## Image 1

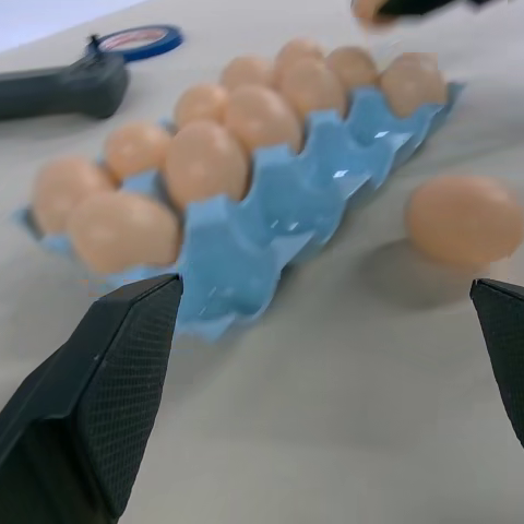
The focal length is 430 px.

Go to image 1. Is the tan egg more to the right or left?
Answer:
left
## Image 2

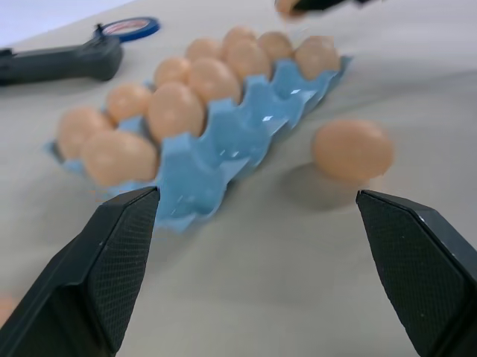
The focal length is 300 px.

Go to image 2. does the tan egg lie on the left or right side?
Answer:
left
